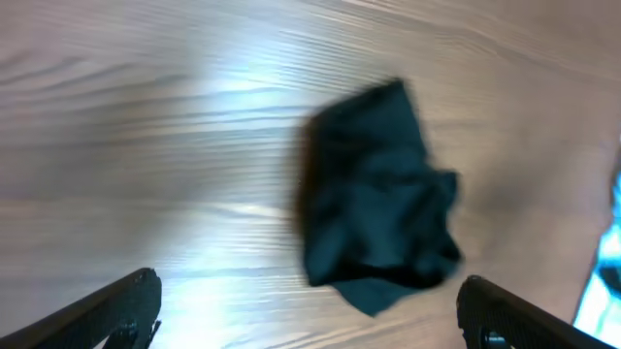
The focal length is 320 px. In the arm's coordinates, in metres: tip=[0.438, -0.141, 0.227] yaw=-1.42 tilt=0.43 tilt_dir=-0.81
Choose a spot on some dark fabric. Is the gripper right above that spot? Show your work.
Dark fabric: at (382, 252)
Where the gripper would land: (227, 162)
Offset right in the image ≈ 0.124 m
Offset up in the image ≈ -0.075 m
Image right, in the arm's axes = (cos(yaw), sin(yaw)) = (cos(-1.42), sin(-1.42)) = (0.150, -0.989)
Image up, in the arm's axes = (-sin(yaw), cos(yaw)) = (0.989, 0.150)
Move = offset right × image right + offset up × image up = 0.124 × (0.150, -0.989) + (-0.075) × (0.989, 0.150) = (-0.056, -0.134) m
New position = tip + move = (0.438, -0.141) + (-0.056, -0.134) = (0.382, -0.275) m
Distance to move = √((-0.056)² + (-0.134)²) = 0.145 m
Lined up (within 0.02 m)? 0.145 ≥ 0.02, so no
